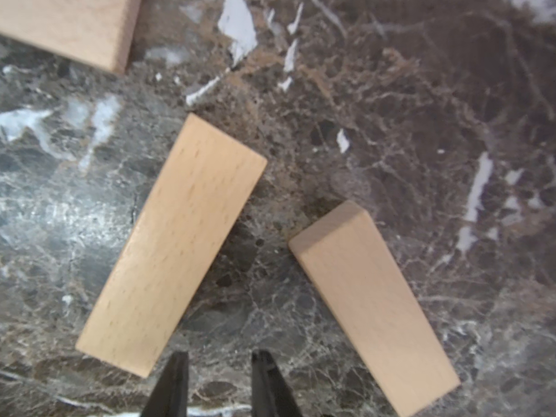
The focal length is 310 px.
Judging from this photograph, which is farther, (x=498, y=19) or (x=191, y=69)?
(x=498, y=19)

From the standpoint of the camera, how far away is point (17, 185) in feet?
0.307

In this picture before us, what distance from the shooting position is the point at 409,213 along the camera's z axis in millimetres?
138

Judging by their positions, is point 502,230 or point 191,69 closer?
point 191,69

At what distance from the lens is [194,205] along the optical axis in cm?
9.7

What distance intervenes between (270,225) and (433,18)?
0.089 meters

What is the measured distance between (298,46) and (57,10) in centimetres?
7.6

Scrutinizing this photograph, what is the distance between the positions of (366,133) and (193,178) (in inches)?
2.68

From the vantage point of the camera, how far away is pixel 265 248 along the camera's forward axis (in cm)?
12.5

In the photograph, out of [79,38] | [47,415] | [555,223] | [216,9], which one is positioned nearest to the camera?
[79,38]

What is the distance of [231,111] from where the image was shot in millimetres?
107

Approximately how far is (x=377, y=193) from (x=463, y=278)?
2.27 inches

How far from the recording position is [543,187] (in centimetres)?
15.0

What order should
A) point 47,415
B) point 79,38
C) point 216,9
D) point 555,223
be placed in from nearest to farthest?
point 79,38
point 216,9
point 47,415
point 555,223

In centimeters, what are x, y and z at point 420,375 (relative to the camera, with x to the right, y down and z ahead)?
(5.6, 6.4, 14.3)

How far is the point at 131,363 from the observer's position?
104 mm

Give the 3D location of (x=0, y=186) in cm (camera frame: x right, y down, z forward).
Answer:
(-9.9, -0.7, 9.2)

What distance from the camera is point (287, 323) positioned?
0.452 feet

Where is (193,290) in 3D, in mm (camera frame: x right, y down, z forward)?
(-30, 27, 104)

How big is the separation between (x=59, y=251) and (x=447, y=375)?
16.4 cm

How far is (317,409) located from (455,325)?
73 mm

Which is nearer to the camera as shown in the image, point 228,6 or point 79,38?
point 79,38

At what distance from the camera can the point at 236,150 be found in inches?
3.80
